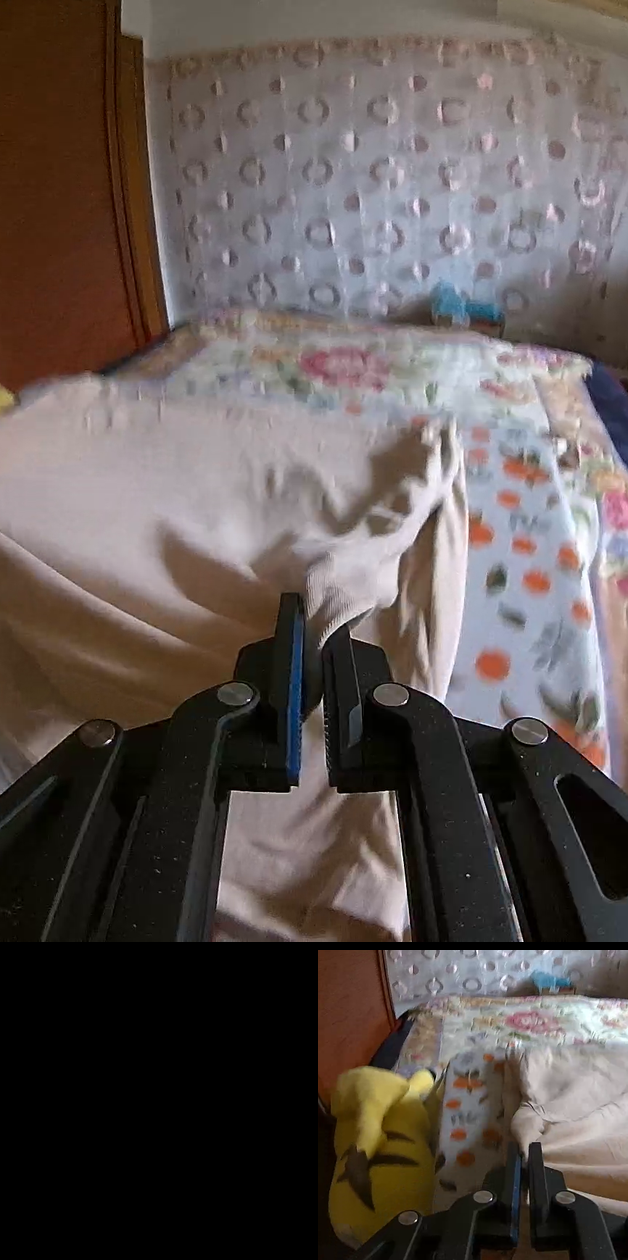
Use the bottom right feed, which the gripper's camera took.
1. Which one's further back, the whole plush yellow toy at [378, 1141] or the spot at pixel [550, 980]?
spot at pixel [550, 980]
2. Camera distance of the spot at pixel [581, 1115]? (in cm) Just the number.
22.8
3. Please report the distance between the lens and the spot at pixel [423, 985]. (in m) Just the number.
1.807
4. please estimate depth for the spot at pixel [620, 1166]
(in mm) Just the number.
162
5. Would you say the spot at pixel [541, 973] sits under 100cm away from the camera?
No
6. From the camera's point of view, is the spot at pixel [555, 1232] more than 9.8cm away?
No
